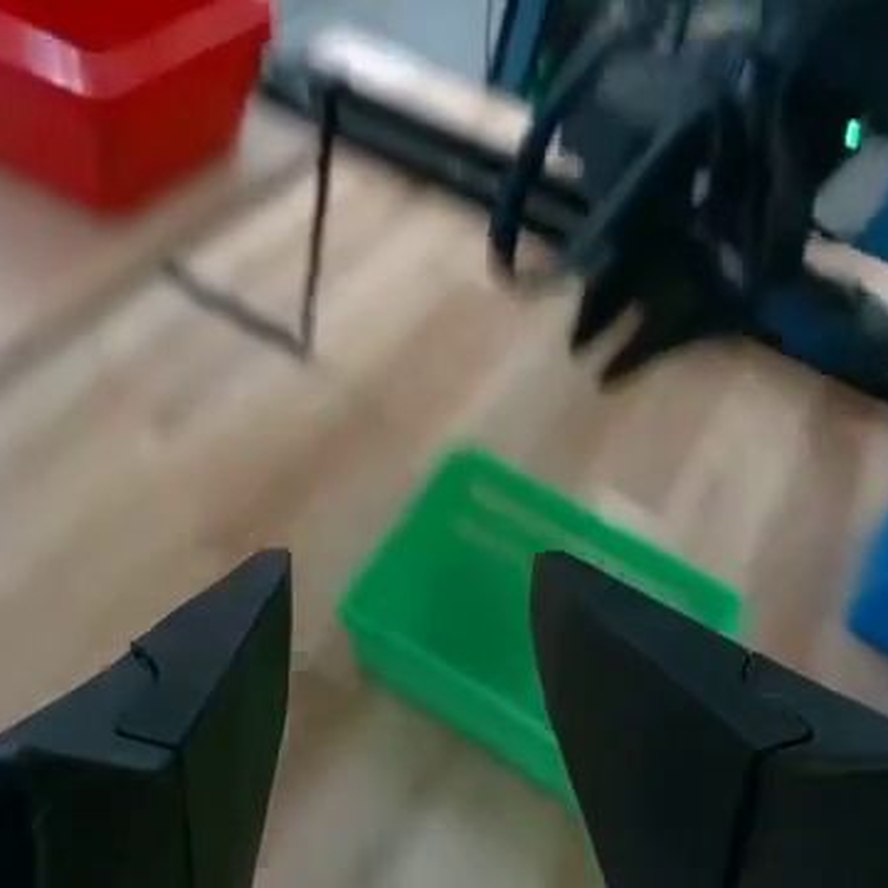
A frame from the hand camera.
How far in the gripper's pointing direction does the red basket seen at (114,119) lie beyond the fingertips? 22.7 centimeters
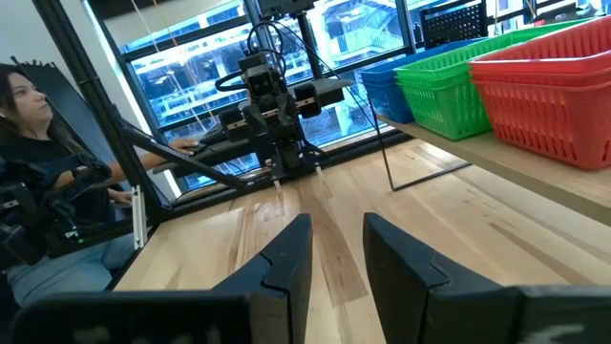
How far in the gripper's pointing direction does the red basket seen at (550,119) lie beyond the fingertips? 10.1 centimeters
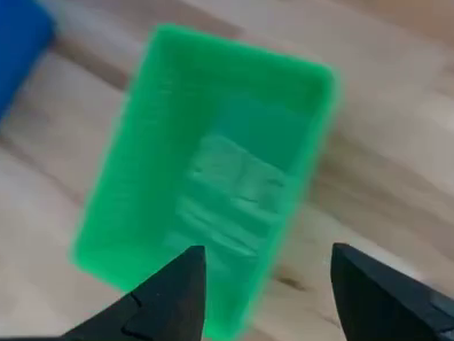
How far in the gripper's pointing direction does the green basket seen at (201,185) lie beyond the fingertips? 16.8 centimeters
